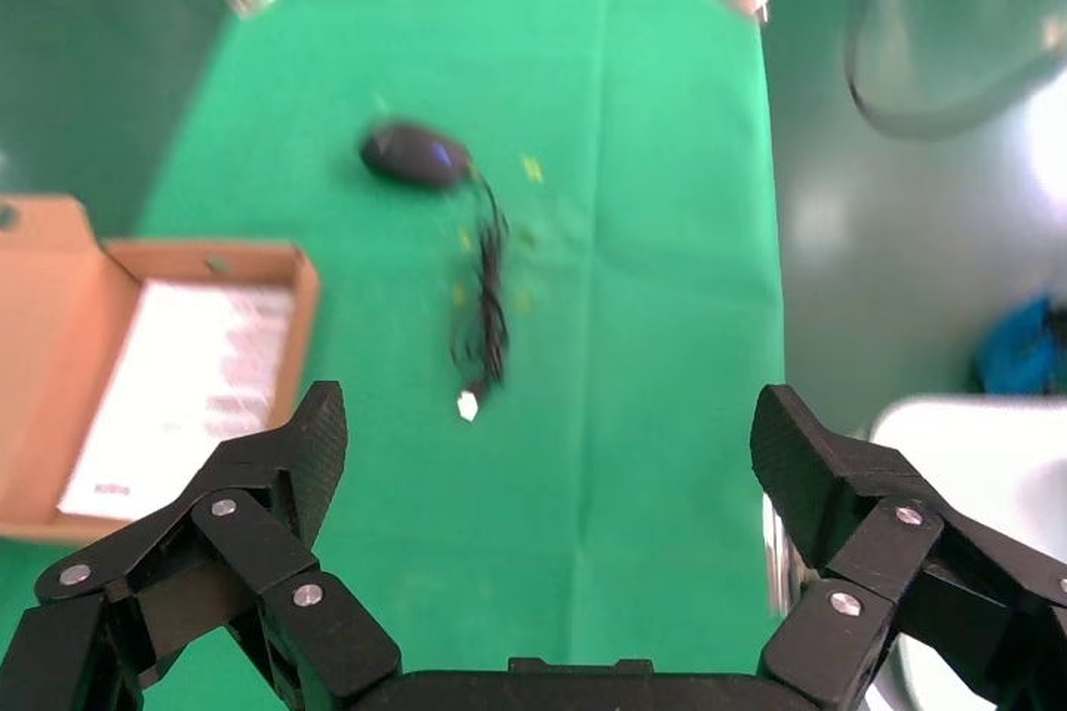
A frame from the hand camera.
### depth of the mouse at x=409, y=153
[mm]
About 569 millimetres

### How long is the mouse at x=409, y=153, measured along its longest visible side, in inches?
About 3.9 inches

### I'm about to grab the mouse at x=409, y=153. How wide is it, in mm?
About 54 millimetres

